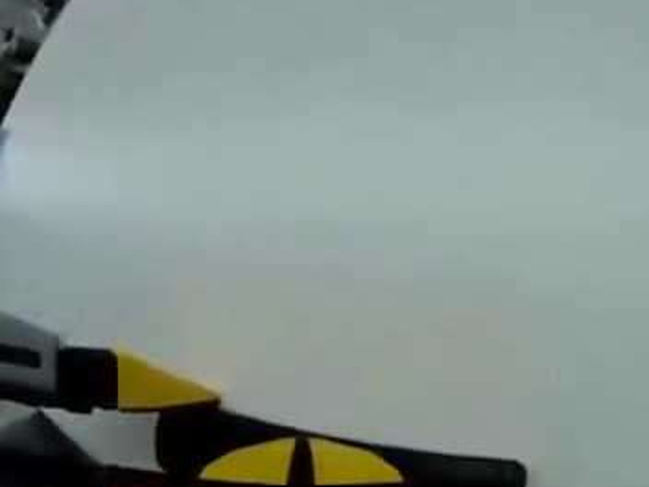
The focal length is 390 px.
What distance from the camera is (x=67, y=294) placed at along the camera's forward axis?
9.29 inches

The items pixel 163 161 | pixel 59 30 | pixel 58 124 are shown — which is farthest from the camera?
pixel 59 30

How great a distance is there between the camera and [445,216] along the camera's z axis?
0.137m

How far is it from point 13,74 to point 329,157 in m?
2.208

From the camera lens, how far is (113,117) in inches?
10.94

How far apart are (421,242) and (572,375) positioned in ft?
0.234

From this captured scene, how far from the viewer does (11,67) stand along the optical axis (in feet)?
4.555

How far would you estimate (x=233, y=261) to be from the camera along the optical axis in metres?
0.174

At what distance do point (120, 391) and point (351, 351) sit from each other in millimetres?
85

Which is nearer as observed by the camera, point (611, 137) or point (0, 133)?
point (611, 137)

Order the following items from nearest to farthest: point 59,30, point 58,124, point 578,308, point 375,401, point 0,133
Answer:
point 578,308 < point 375,401 < point 58,124 < point 0,133 < point 59,30

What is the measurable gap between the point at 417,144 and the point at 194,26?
0.730 feet

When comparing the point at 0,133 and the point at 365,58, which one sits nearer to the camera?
the point at 365,58

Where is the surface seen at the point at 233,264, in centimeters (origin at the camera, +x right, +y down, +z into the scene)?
(-4.1, 1.0, 17.3)

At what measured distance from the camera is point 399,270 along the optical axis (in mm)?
139

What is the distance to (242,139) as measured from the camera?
0.195 metres

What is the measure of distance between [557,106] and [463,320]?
0.299 ft

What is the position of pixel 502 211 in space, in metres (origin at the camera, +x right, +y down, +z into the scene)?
(0.063, -0.012, 0.128)

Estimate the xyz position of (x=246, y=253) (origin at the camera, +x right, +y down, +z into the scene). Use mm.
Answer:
(-35, 5, 172)

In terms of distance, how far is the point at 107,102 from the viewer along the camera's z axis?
11.59 inches

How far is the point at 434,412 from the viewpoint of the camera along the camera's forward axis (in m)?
0.118

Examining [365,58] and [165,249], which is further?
[165,249]

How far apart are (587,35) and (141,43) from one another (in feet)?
1.157
